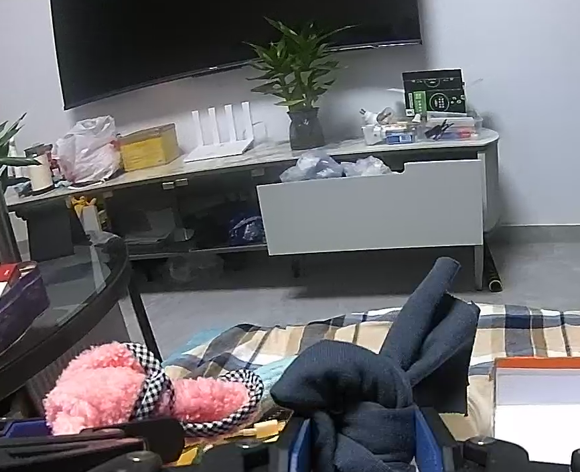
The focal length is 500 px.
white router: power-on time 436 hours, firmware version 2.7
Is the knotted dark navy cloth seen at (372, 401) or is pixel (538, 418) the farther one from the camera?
Pixel (538, 418)
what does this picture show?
a knotted dark navy cloth and a fluffy pink item in front of a plaid cloth, with a tv and a cluttered cabinet in the background of a living room.
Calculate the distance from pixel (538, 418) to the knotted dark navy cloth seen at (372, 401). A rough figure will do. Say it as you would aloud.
Thirty-one centimetres
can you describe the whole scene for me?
it's a living room with a big dark tv on the wall above a long low cabinet, which holds a white router, a potted plant, a yellow box and some plastic bags and containers. one wide drawer is pulled open with plastic bags inside. up close there's a knotted dark navy cloth, a fluffy pink item with black-and-white checkered trim, a plaid cloth and part of a dark round table.
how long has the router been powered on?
436 hours
